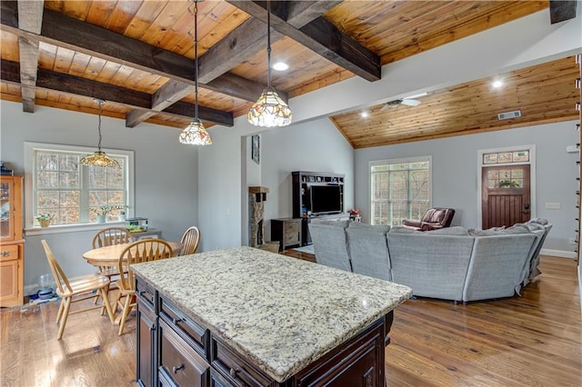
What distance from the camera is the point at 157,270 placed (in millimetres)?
1847

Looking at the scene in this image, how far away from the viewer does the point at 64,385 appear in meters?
2.08

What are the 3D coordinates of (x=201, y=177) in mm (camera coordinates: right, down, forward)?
(-1907, -339, 5855)

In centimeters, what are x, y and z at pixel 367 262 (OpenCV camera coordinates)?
(109, 97, 390)

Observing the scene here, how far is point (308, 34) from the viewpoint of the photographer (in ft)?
7.04

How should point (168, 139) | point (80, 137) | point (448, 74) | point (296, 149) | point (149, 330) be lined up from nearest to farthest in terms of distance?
1. point (149, 330)
2. point (448, 74)
3. point (80, 137)
4. point (168, 139)
5. point (296, 149)

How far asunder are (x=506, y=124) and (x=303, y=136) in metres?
4.71

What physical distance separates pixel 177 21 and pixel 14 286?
12.8 ft

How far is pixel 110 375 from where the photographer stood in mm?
2186

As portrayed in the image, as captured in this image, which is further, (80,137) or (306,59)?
(80,137)

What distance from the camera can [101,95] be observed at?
3490 mm

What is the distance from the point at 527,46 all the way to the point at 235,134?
4024 millimetres

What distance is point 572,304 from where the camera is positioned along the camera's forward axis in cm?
330

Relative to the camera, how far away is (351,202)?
9.05 meters

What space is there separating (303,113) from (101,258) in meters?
2.97

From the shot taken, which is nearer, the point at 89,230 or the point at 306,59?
the point at 306,59

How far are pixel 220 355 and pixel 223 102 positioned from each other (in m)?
3.86

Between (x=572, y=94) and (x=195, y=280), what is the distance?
7.05 m

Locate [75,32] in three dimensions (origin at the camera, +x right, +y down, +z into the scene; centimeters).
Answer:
(-171, -128, 218)

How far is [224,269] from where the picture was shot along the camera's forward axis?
1.84 metres

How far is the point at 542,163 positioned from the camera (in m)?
5.83

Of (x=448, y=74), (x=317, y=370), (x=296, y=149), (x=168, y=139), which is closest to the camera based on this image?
(x=317, y=370)
